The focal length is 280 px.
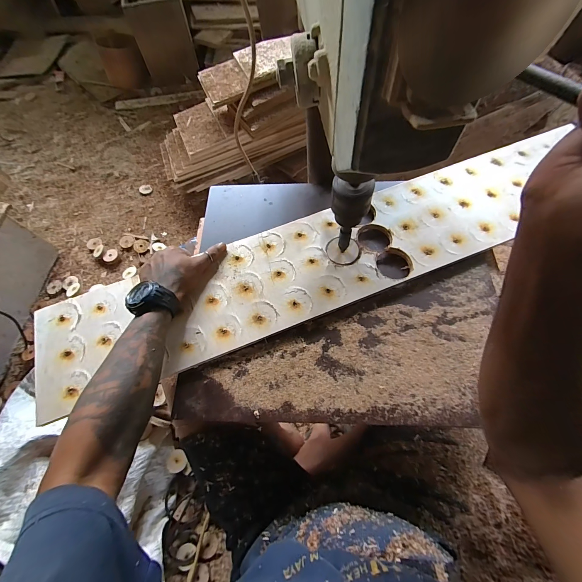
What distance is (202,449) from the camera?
17.67 inches

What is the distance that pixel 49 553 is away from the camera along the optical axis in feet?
0.612

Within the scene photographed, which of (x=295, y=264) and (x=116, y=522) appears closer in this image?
(x=116, y=522)

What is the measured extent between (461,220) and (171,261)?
493 millimetres

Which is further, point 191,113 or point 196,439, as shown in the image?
point 191,113

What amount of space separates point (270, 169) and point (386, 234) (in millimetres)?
838

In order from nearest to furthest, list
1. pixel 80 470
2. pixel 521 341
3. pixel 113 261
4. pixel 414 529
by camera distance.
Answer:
1. pixel 521 341
2. pixel 80 470
3. pixel 414 529
4. pixel 113 261

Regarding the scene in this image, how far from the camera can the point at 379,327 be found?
429 mm

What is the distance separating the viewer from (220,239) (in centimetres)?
50.8

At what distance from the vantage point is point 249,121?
0.858 meters

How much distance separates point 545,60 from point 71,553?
2089 millimetres

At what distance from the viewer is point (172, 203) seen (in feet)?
3.712

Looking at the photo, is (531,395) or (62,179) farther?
(62,179)

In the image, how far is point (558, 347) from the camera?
206 mm

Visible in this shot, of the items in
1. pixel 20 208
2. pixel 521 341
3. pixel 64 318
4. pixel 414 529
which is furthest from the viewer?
pixel 20 208

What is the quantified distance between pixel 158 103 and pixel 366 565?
181.5 cm

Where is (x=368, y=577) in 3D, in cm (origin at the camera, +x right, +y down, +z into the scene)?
(7.4, 27.4, 26.9)

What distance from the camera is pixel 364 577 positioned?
0.270m

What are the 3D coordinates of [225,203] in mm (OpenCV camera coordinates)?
(-129, -173, 539)

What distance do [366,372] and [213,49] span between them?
172.6cm

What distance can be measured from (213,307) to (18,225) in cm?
90.4

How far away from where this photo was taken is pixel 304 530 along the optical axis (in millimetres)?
374

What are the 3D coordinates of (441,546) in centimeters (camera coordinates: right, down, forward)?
(20.8, 35.2, 39.0)
